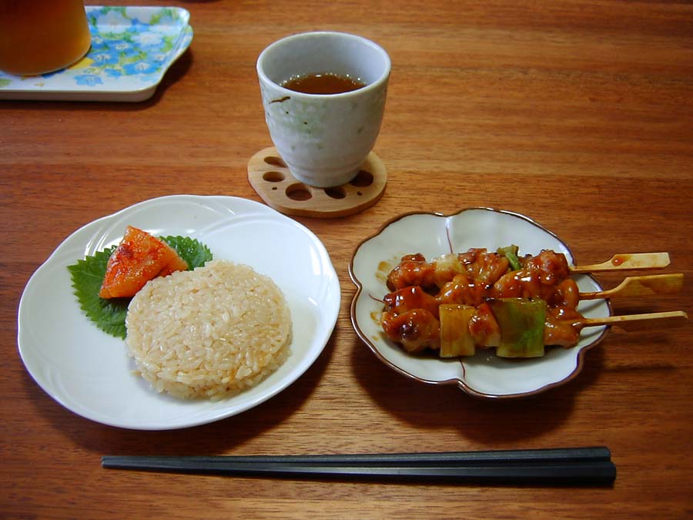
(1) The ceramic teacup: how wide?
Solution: 6.9 centimetres
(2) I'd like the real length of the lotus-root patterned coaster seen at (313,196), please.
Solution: 8.2 centimetres
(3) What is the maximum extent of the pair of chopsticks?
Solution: 22.1 centimetres
